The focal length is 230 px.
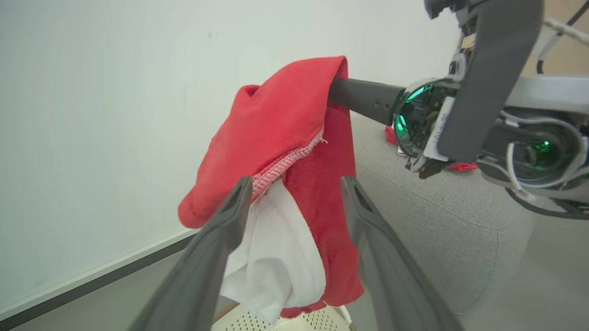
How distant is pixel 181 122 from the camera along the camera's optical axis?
0.551 m

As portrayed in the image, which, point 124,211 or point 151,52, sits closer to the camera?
point 151,52

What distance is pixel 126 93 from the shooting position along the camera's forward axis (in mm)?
458

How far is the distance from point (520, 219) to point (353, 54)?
0.705 metres

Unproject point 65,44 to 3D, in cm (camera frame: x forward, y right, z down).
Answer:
(36.8, -41.5, -24.0)

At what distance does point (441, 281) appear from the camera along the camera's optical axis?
0.426 m

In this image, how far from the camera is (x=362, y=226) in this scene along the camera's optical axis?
3.48 inches

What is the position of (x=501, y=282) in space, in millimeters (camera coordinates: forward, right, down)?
(390, 392, 200)

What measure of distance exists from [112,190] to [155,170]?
0.105 m

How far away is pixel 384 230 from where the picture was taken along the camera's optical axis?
8.3 cm

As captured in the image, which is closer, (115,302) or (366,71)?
(115,302)

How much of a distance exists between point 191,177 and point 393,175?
0.531 meters

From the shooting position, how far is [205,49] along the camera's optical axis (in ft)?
1.691

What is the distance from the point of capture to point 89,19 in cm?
37.4

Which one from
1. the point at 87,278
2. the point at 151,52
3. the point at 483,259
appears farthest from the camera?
the point at 87,278

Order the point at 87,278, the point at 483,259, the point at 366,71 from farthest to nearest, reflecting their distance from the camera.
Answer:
the point at 366,71 > the point at 87,278 > the point at 483,259

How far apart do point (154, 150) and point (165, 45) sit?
0.242m

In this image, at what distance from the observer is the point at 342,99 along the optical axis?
6.62 inches

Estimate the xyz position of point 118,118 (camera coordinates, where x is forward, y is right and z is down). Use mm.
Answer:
(467, -383, -127)

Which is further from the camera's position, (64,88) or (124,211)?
(124,211)

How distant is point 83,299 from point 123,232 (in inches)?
8.13

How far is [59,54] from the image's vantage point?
0.369 m

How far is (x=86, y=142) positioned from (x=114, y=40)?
8.59 inches
